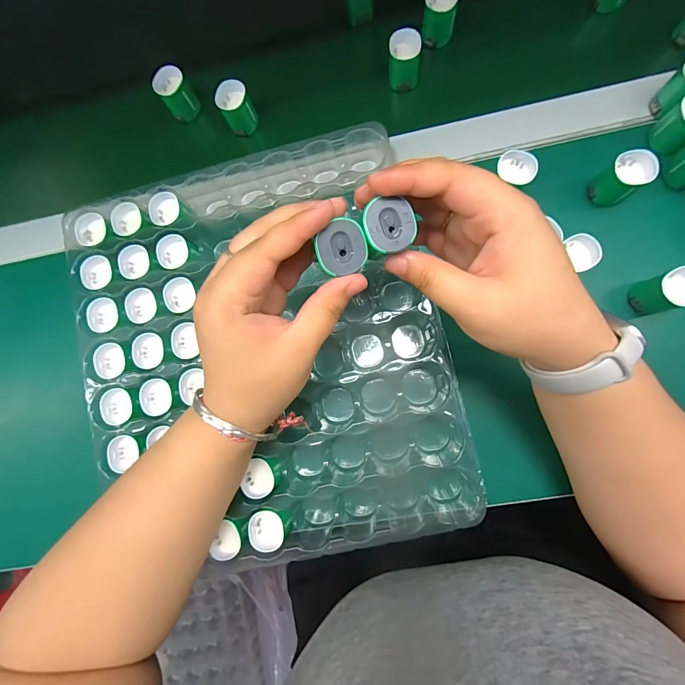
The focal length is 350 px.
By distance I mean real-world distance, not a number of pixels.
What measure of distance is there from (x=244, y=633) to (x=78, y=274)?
633 millimetres

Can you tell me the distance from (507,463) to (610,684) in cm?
15.3

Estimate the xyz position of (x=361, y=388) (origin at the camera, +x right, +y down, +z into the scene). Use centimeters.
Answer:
(1.7, 4.1, 30.8)

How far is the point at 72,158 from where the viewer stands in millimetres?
1143

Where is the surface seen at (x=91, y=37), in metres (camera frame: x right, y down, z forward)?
(-0.773, -0.938, 1.066)

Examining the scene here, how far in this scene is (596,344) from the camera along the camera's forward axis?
179 millimetres

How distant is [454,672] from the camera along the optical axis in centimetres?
17.9

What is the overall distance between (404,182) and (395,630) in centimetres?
25.1

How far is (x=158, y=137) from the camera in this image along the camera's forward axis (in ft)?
4.385

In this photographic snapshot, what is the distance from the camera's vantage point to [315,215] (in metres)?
0.168

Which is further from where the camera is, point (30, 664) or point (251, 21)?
point (251, 21)

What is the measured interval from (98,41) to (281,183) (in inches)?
51.48

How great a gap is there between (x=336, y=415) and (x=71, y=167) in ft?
4.548

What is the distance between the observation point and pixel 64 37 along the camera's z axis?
1016mm

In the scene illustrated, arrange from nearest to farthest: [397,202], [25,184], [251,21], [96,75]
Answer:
1. [397,202]
2. [25,184]
3. [96,75]
4. [251,21]

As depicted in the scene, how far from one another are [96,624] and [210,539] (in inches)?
2.81

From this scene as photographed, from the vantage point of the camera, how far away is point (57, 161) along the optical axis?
43.28 inches

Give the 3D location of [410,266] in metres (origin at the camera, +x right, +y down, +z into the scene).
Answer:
(0.038, -0.043, 0.193)

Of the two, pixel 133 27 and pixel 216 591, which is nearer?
pixel 216 591

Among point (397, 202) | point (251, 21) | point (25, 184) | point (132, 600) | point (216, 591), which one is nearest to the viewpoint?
point (397, 202)

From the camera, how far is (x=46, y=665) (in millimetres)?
194

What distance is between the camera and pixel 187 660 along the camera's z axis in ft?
1.949

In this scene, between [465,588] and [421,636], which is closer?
[421,636]
